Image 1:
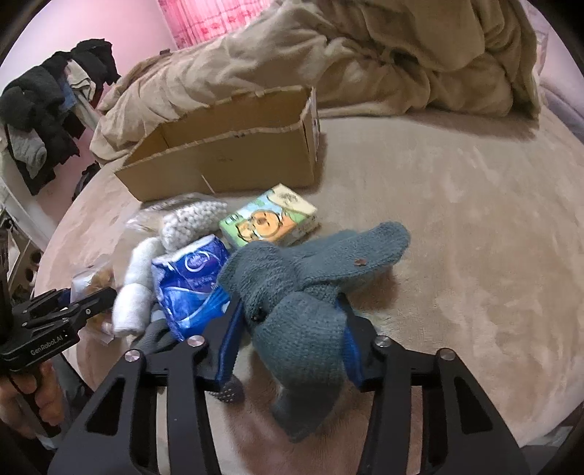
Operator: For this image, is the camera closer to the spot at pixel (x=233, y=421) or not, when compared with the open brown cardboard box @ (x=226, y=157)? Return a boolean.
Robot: True
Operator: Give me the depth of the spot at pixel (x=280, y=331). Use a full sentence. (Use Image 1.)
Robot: The spot at pixel (x=280, y=331) has a depth from the camera of 9.3 centimeters.
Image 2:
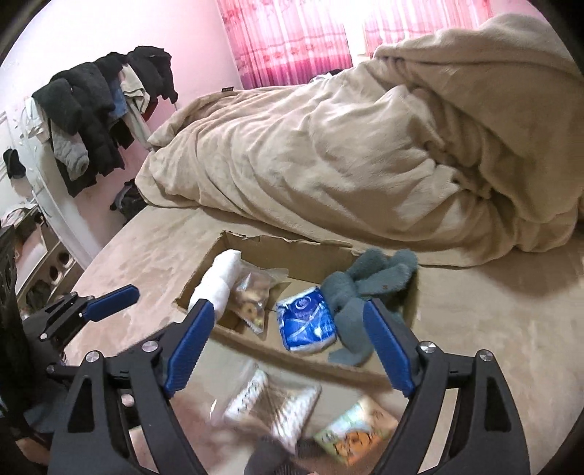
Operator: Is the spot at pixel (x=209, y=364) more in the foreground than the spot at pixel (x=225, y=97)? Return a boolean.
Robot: True
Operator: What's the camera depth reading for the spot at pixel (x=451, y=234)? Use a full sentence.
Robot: The depth of the spot at pixel (x=451, y=234) is 25.4 centimeters.
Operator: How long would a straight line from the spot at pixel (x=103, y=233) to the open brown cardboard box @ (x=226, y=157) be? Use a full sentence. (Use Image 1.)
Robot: A straight line from the spot at pixel (x=103, y=233) to the open brown cardboard box @ (x=226, y=157) would be 25.7 centimeters long.
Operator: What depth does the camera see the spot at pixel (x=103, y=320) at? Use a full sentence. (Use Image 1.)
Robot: From the lens, the spot at pixel (x=103, y=320) is about 14.5 centimeters away.
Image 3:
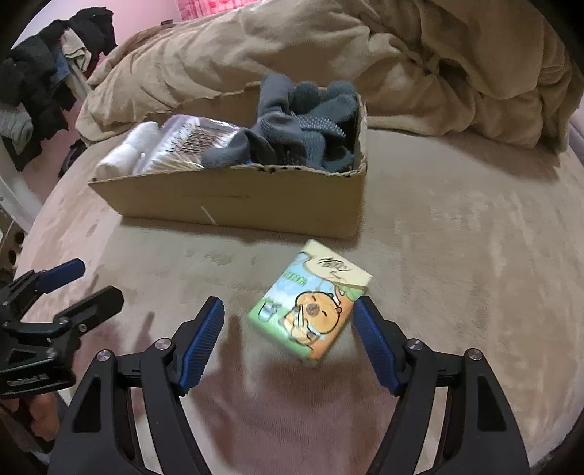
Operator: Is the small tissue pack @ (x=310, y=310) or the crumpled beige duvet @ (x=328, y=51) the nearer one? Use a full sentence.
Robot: Of the two, the small tissue pack @ (x=310, y=310) and the crumpled beige duvet @ (x=328, y=51), the one nearest the camera is the small tissue pack.
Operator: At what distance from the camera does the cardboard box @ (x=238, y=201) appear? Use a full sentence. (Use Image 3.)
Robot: The camera's distance to the cardboard box @ (x=238, y=201) comes out to 14.4 centimeters.
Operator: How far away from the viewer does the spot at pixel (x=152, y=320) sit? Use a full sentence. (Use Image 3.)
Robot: The spot at pixel (x=152, y=320) appears at a camera distance of 14.4 centimeters.
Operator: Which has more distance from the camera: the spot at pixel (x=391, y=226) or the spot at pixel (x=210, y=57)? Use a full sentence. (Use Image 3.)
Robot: Given the spot at pixel (x=210, y=57) and the spot at pixel (x=391, y=226), the farther one from the lens is the spot at pixel (x=210, y=57).
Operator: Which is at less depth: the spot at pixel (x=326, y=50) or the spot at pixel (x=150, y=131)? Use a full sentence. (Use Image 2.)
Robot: Between the spot at pixel (x=326, y=50) and the spot at pixel (x=150, y=131), the one closer to the camera is the spot at pixel (x=150, y=131).
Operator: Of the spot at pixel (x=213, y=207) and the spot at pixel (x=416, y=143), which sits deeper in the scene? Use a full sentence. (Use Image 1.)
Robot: For the spot at pixel (x=213, y=207) versus the spot at pixel (x=416, y=143), the deeper object is the spot at pixel (x=416, y=143).
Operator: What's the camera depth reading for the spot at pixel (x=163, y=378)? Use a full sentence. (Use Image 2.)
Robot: The spot at pixel (x=163, y=378) sits 5.8 centimeters from the camera.
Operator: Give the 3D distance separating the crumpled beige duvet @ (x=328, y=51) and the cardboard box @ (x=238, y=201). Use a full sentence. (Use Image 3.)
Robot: Taking depth into account, the crumpled beige duvet @ (x=328, y=51) and the cardboard box @ (x=238, y=201) are 21.2 centimeters apart.
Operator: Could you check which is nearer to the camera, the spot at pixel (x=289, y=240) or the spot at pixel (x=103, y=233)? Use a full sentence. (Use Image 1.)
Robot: Between the spot at pixel (x=103, y=233) and the spot at pixel (x=289, y=240), the nearer to the camera turns out to be the spot at pixel (x=289, y=240).
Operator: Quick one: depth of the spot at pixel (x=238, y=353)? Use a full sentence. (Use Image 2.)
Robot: Measured from the camera, the spot at pixel (x=238, y=353) is 23.9 centimeters away.
